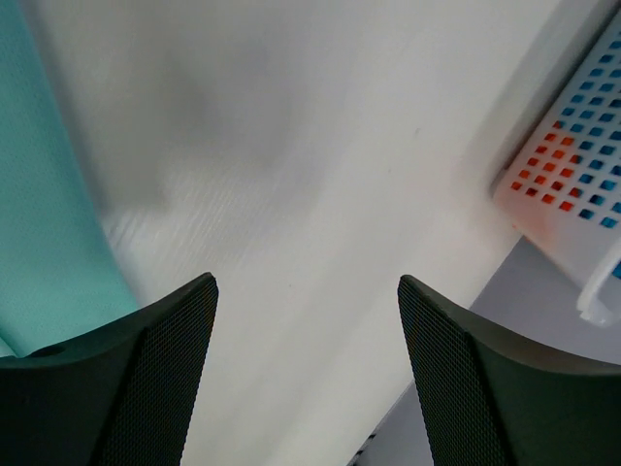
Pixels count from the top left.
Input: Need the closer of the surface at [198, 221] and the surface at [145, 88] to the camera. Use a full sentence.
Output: Checking the surface at [198, 221] against the surface at [145, 88], the one with less depth is the surface at [145, 88].
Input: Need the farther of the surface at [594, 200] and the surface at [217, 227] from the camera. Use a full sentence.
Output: Depth comparison of the surface at [594, 200] and the surface at [217, 227]: the farther is the surface at [594, 200].
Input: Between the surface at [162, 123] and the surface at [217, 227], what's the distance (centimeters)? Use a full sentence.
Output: The distance separating the surface at [162, 123] and the surface at [217, 227] is roughly 5.8 cm.
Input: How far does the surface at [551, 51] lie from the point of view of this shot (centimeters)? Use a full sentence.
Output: The image puts the surface at [551, 51] at a depth of 26.6 cm.
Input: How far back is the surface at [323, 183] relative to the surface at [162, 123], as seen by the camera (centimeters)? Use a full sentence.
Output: How much farther the surface at [323, 183] is than the surface at [162, 123] from the camera: 6.2 cm.
